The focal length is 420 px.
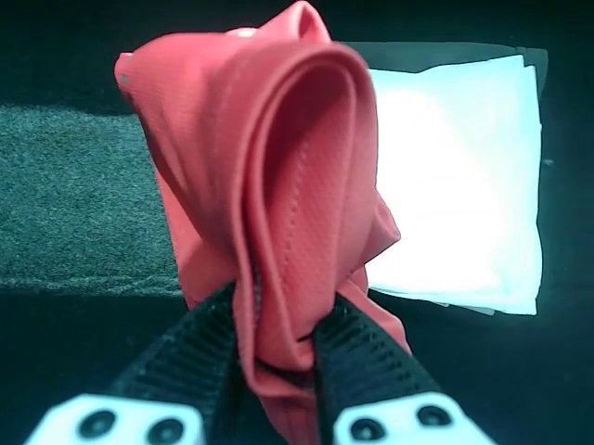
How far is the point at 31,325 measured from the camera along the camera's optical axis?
0.252 m

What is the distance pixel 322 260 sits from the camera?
0.342 feet

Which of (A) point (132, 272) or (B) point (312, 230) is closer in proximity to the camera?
(B) point (312, 230)

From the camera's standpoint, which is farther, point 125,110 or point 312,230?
point 125,110

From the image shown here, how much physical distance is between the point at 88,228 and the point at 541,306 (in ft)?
1.010

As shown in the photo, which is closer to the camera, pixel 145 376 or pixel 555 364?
pixel 145 376

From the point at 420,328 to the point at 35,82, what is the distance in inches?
11.41

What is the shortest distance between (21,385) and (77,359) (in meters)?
0.035

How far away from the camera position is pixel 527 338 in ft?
0.976

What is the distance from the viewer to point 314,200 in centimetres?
10.3

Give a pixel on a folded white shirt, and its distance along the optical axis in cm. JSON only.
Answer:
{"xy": [454, 176], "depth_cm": 27.6}

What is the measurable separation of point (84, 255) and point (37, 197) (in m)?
0.044

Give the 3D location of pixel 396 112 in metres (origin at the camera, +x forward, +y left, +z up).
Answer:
(0.273, -0.058, 0.072)

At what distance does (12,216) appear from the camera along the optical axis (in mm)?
250

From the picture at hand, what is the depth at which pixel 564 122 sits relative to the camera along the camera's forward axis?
0.302 metres

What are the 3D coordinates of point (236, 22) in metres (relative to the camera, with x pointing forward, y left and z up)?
(0.270, 0.046, 0.129)

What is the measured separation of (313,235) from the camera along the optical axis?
0.103 metres

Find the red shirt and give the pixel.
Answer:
(297, 158)

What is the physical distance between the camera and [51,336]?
253 millimetres
